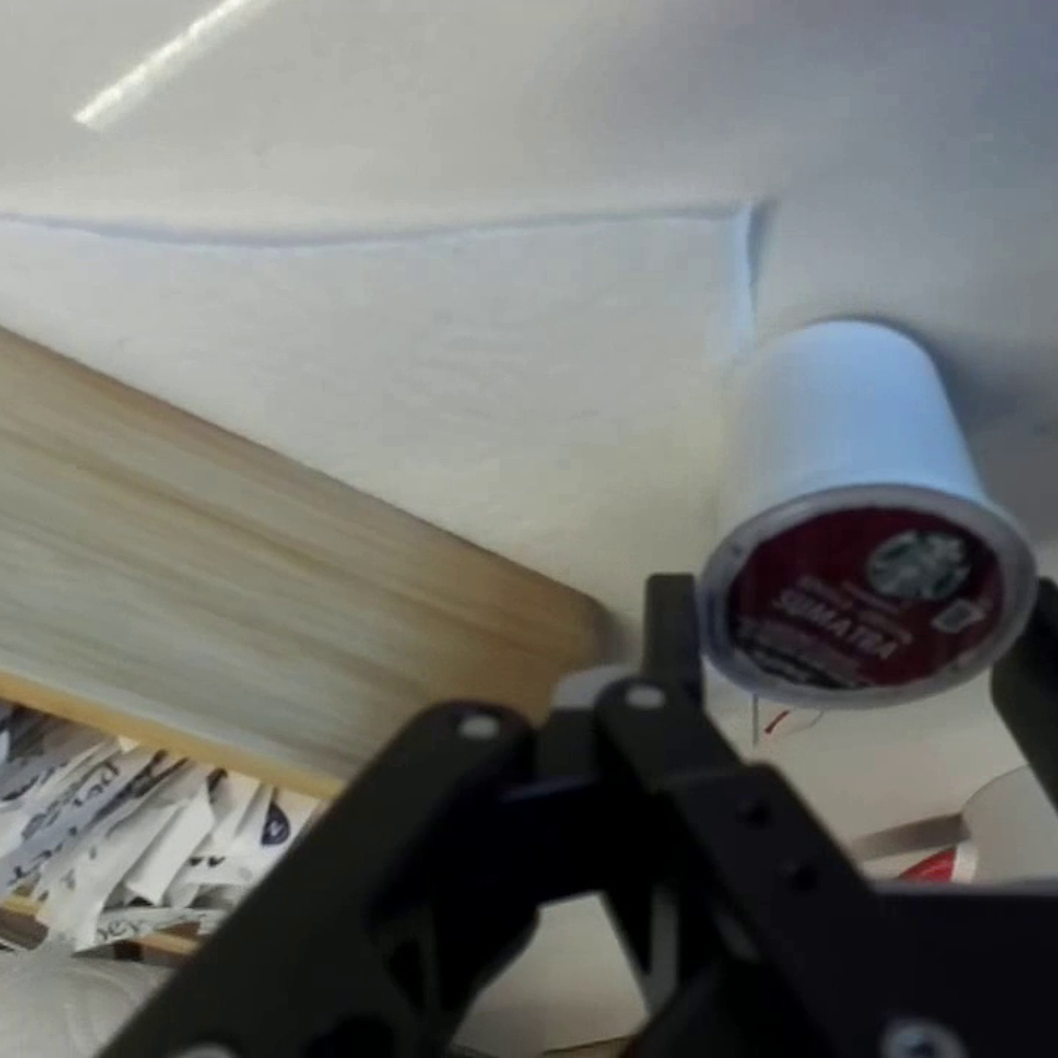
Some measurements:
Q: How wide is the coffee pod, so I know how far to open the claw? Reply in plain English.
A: Around 1.7 inches across.
